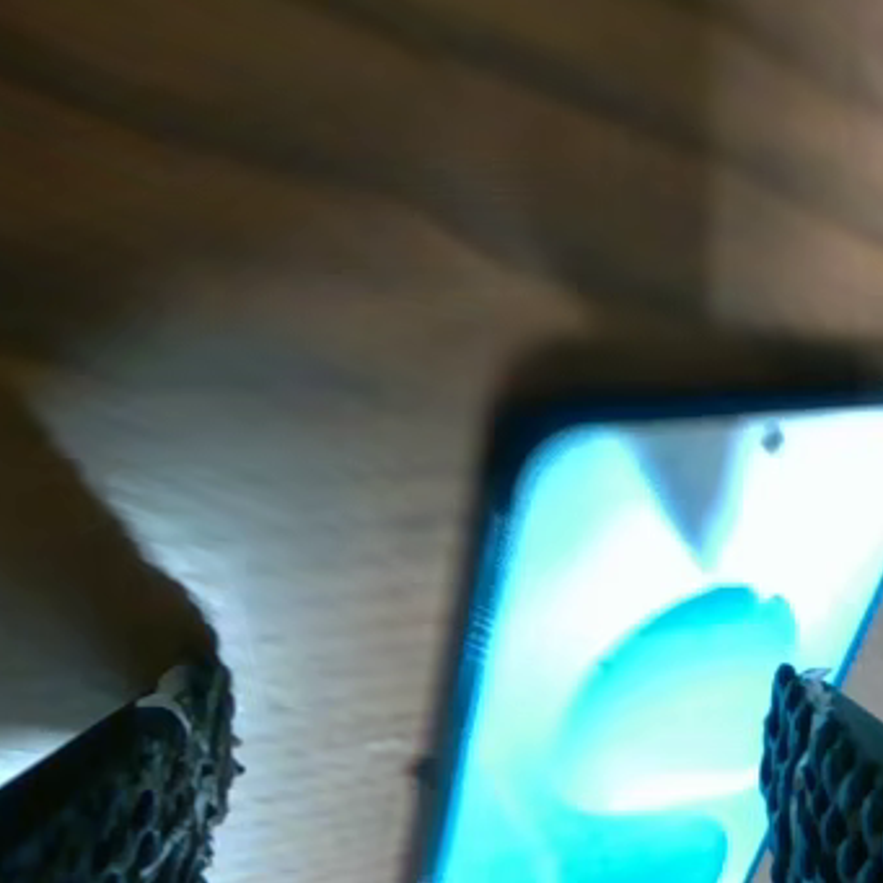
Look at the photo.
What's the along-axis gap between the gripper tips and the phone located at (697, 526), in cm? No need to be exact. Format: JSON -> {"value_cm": 2}
